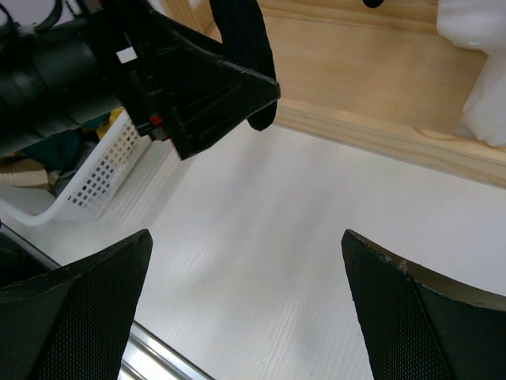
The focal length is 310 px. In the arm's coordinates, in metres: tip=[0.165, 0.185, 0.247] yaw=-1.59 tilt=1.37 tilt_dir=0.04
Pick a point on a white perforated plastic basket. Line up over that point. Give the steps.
White perforated plastic basket: pixel (87, 195)
Where the gripper would land: (303, 306)
Gap right in the image ≈ -0.283 m
Gap up in the image ≈ 0.149 m
Image right, in the arm's axes = (cos(yaw), sin(yaw)) = (cos(-1.59), sin(-1.59)) = (-0.019, -1.000)
Image up, in the arm's axes = (-sin(yaw), cos(yaw)) = (1.000, -0.019)
Move = gap right × image right + gap up × image up = -0.283 × (-0.019, -1.000) + 0.149 × (1.000, -0.019) = (0.154, 0.280) m
New position = tip + move = (0.165, 0.185) + (0.154, 0.280) = (0.319, 0.465) m
Distance to move = √(0.154² + 0.280²) = 0.320 m
Lined up before the move (within 0.02 m)? 0.320 ≥ 0.02, so no
